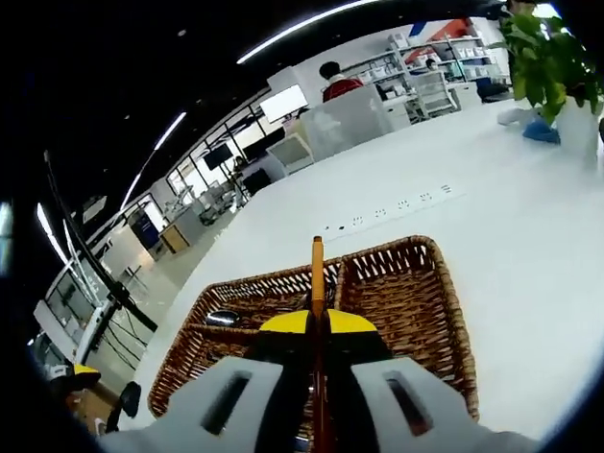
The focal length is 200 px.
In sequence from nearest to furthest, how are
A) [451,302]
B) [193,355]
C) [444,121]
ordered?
[451,302] → [193,355] → [444,121]

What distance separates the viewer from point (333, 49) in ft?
10.575

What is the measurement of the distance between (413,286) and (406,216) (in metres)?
0.138

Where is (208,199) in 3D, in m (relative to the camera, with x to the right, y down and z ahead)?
(-2.380, -0.683, 4.757)

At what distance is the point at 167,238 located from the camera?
3966 mm

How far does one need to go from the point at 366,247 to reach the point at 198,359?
315 mm

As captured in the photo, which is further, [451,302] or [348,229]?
[348,229]

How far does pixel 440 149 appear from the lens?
1.316 ft

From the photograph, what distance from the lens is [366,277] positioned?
8.54 inches

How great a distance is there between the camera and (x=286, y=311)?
0.246m

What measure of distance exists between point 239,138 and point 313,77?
2.480 m

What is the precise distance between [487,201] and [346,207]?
27.1 cm

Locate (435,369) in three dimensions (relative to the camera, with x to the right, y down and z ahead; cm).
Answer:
(10.2, 11.3, 10.3)

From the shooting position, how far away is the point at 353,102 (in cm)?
83.7

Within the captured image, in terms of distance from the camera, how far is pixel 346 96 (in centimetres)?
84.2

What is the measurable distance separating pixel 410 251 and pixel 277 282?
0.165 metres

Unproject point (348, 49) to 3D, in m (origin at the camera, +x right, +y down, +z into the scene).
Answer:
(0.943, -3.896, 3.094)

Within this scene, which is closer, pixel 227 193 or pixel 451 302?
pixel 451 302

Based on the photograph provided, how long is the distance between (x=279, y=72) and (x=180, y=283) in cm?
486.1

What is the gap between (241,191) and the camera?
3.847m

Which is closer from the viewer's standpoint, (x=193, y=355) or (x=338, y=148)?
(x=193, y=355)

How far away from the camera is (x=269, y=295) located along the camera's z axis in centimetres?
28.2

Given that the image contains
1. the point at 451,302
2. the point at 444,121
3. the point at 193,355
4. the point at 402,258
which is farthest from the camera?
the point at 444,121
